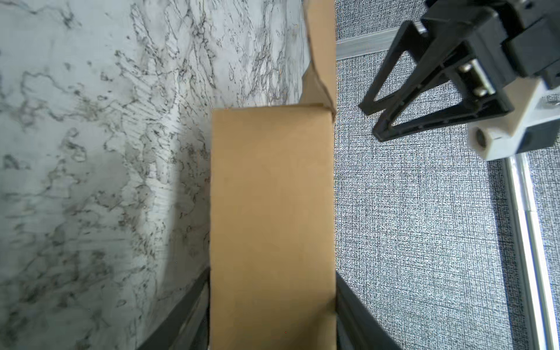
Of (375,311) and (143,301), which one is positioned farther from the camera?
(375,311)

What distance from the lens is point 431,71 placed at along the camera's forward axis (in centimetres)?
13.2

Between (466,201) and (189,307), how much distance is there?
677mm

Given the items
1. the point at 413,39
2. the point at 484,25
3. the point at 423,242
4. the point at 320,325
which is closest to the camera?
the point at 320,325

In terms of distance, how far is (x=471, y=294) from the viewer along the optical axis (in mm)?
457

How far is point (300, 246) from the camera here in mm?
78

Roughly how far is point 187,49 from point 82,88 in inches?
3.25

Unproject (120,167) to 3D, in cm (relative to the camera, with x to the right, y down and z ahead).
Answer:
(-8.5, 0.0, 11.0)

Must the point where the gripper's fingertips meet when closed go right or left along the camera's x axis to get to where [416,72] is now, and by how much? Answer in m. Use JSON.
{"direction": "right", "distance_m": 0.104}

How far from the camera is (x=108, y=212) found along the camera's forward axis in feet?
0.344

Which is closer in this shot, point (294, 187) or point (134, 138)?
point (294, 187)

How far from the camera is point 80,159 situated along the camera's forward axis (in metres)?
0.094

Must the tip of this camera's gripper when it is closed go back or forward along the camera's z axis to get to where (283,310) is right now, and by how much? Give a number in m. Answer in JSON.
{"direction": "back", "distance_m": 0.017}

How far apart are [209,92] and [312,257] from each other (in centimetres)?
15.8

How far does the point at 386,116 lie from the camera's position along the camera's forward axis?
6.26 inches

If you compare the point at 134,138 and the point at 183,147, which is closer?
the point at 134,138

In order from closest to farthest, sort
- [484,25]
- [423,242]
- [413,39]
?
1. [484,25]
2. [413,39]
3. [423,242]

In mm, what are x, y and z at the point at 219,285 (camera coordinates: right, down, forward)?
(-21, 44, 79)

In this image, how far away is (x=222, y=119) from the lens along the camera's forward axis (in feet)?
0.272

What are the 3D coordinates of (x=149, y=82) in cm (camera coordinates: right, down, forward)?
(-7.9, -5.1, 12.6)

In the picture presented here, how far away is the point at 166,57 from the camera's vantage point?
13.8 cm

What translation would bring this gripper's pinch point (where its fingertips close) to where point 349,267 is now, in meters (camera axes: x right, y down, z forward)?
(0.223, 0.217, 0.468)

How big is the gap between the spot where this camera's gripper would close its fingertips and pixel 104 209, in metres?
0.092

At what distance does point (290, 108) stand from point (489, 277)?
0.670 meters

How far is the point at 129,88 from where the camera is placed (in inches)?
4.53

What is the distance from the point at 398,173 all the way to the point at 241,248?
620 mm

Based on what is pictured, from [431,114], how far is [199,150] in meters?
0.189
